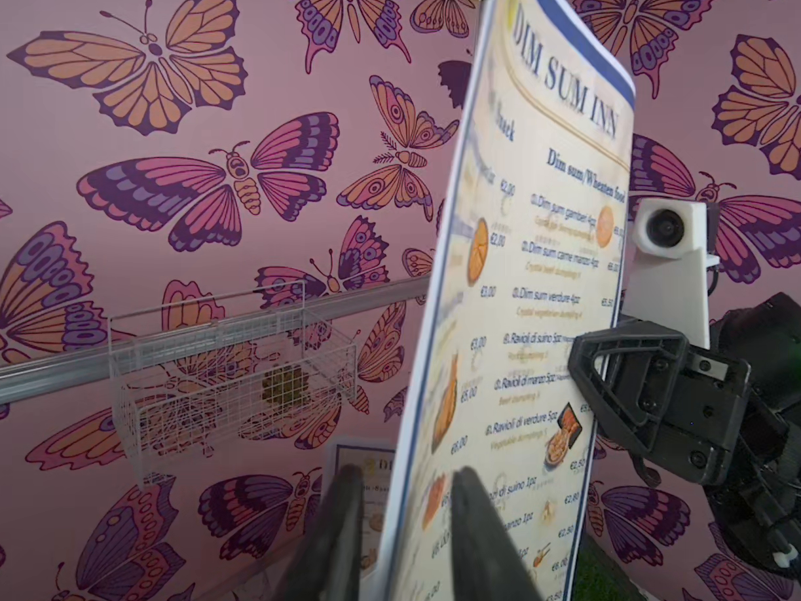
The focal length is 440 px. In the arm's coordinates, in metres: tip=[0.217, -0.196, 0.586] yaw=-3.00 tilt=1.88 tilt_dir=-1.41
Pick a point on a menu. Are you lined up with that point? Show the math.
Menu: pixel (530, 248)
Where the gripper would land if lowered straight down: (411, 492)
Error right in the picture ≈ 0.042 m
Error up in the picture ≈ 0.076 m
Picture right, in the arm's axes = (cos(yaw), sin(yaw)) = (cos(-3.00), sin(-3.00)) = (-0.990, -0.141)
Picture up, in the arm's axes = (-sin(yaw), cos(yaw)) = (0.141, -0.990)
Move = error right × picture right + error up × picture up = 0.042 × (-0.990, -0.141) + 0.076 × (0.141, -0.990) = (-0.031, -0.081) m
Goal = tip + move = (0.217, -0.196) + (-0.031, -0.081) = (0.186, -0.277) m
Length of the move = √((-0.031)² + (-0.081)²) = 0.087 m
Lined up (within 0.02 m)? 0.087 ≥ 0.02, so no
